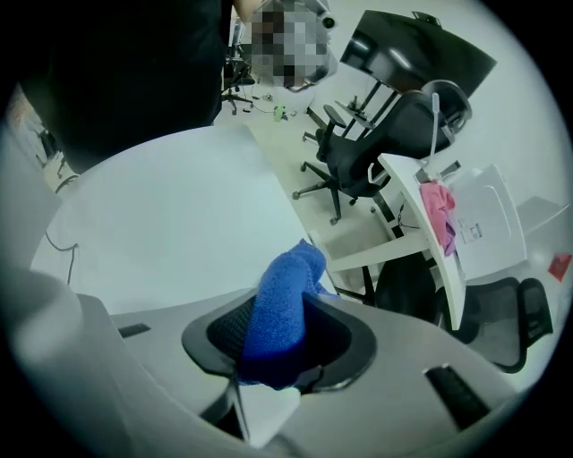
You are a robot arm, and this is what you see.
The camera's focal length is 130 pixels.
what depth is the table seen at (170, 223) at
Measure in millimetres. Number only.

116

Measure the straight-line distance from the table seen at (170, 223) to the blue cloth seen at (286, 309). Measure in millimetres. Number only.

138

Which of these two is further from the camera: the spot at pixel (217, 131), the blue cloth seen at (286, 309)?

spot at pixel (217, 131)

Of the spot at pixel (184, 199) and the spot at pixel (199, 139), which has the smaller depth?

spot at pixel (184, 199)

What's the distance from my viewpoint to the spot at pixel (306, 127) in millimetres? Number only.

1602

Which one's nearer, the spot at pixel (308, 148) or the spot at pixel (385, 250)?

spot at pixel (385, 250)

